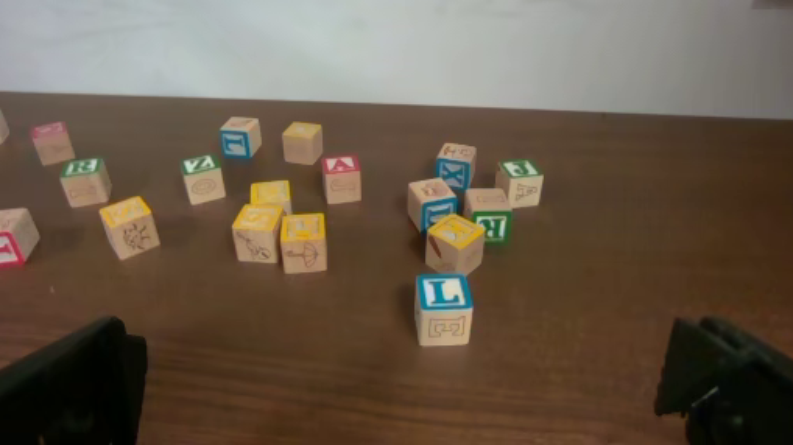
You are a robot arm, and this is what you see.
Query: With the cube @ column 128, row 220 as reference, choose right or left: where is the plain wooden block @ column 256, row 224 in the image?
[A] right [B] left
Result: [A]
Query: Is advancing the gripper 20 centimeters too little to take its fingertips up to the plain wooden block @ column 256, row 224?
[A] Yes [B] No
Result: [A]
Query: If the gripper moves 16 centimeters forward, will its fingertips undershoot the cube @ column 128, row 220?
[A] Yes [B] No
Result: [A]
